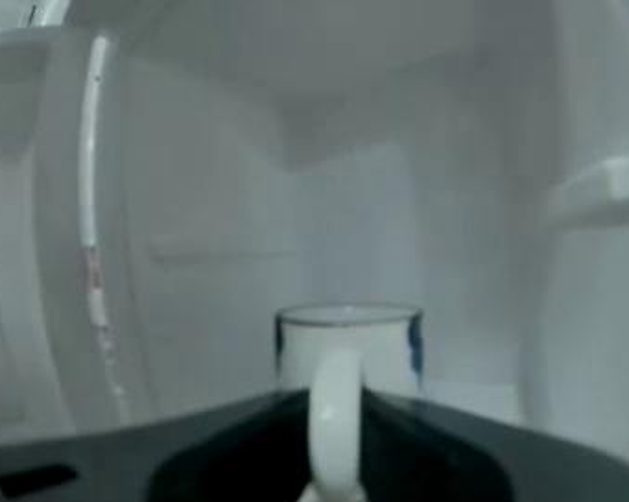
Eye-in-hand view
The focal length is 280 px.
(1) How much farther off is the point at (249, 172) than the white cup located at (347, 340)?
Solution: roughly 5.2 in
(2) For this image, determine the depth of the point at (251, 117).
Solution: roughly 9.6 in
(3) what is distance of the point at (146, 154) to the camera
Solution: roughly 6.6 in
